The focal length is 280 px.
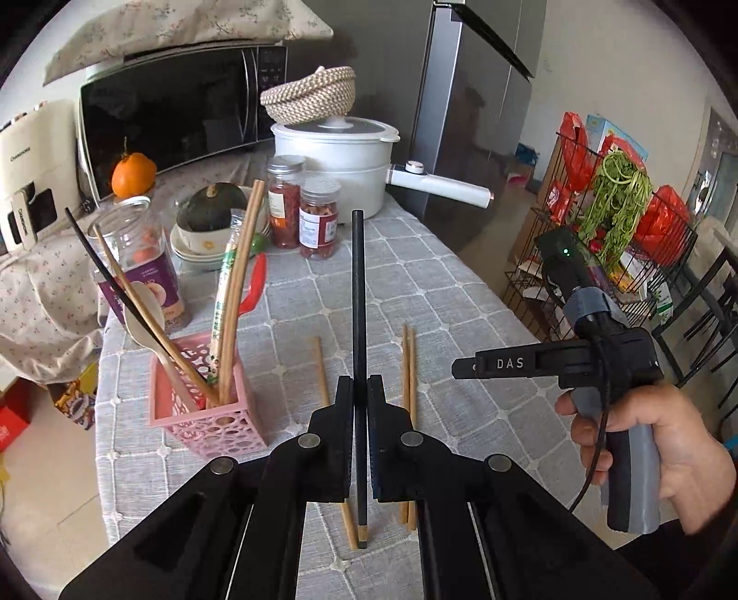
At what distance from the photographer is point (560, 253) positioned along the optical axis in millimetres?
152

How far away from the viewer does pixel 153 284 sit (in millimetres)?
256

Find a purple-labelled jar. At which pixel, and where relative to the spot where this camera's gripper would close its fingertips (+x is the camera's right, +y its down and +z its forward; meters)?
(148,273), offset (-0.231, -0.077, 0.112)

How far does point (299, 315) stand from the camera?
36.1cm

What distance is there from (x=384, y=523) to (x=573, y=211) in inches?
23.33

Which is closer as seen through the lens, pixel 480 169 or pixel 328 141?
pixel 328 141

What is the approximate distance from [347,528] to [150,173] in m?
0.524

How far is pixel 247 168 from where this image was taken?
0.603m

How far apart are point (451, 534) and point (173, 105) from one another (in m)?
0.648

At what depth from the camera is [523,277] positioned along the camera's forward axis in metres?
0.624

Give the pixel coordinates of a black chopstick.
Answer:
[358,286]

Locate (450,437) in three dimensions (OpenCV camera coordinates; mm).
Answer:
(92, 129, 260)

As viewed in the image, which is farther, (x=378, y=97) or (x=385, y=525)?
(x=378, y=97)

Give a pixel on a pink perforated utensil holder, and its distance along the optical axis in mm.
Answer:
[208,415], 159 mm

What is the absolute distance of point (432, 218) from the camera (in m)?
0.720

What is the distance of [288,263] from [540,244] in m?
0.357

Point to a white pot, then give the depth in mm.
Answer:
[342, 162], 411 mm

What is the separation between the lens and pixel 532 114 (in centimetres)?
180.3

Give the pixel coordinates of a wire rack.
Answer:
(667, 271)

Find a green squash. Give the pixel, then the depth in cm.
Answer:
(208, 217), 35.2 cm

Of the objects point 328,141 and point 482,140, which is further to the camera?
point 482,140

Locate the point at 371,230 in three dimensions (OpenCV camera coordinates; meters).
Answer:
(0.021, -0.154, 0.519)

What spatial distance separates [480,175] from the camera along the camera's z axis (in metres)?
0.856
